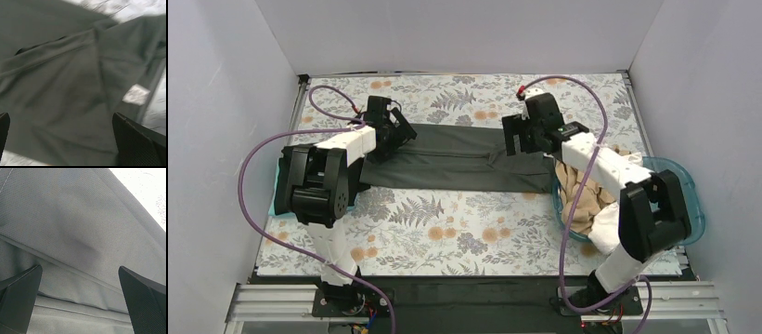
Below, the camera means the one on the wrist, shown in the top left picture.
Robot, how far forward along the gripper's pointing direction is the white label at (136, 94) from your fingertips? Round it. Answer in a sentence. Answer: The forward distance from the fingertips along the tool axis to the white label at (136, 94) is 8 cm.
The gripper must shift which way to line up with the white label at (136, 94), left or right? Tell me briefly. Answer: The white label at (136, 94) lies to the gripper's right.
